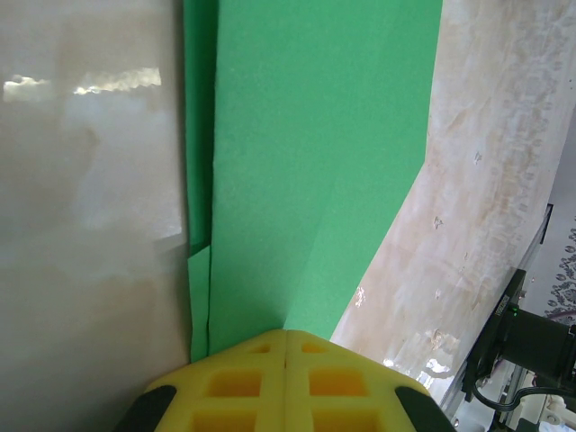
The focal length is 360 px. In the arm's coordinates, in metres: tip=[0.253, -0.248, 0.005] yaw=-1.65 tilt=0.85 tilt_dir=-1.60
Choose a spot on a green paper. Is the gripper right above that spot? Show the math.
Green paper: pixel (199, 265)
Spot straight below the gripper: (284, 347)
Offset right in the picture: about -0.023 m
Offset up in the picture: about 0.035 m
Picture right, in the arm's axes = (cos(yaw), sin(yaw)) = (cos(-1.65), sin(-1.65)) = (-0.079, -0.997)
Picture up, in the arm's axes = (-sin(yaw), cos(yaw)) = (0.997, -0.079)
Move = offset right * picture right + offset up * picture up = -0.023 * (-0.079, -0.997) + 0.035 * (0.997, -0.079) = (0.037, 0.020) m
Target = tip + move = (0.253, -0.248) + (0.037, 0.020) = (0.290, -0.228) m
Distance to move = sqrt(0.037^2 + 0.020^2) = 0.042 m
Lined up (within 0.02 m)? 0.042 >= 0.02, so no
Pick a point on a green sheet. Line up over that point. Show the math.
Green sheet: pixel (325, 81)
Spot straight below the gripper: (284, 347)
Offset right in the picture: about 0.012 m
Offset up in the picture: about 0.066 m
Picture right, in the arm's axes = (cos(yaw), sin(yaw)) = (cos(-1.65), sin(-1.65)) = (-0.079, -0.997)
Picture up, in the arm's axes = (-sin(yaw), cos(yaw)) = (0.997, -0.079)
Move = offset right * picture right + offset up * picture up = 0.012 * (-0.079, -0.997) + 0.066 * (0.997, -0.079) = (0.065, -0.017) m
Target = tip + move = (0.253, -0.248) + (0.065, -0.017) = (0.318, -0.265) m
Distance to move = sqrt(0.065^2 + (-0.017)^2) = 0.067 m
Lined up to begin with (within 0.02 m)? 0.067 >= 0.02, so no
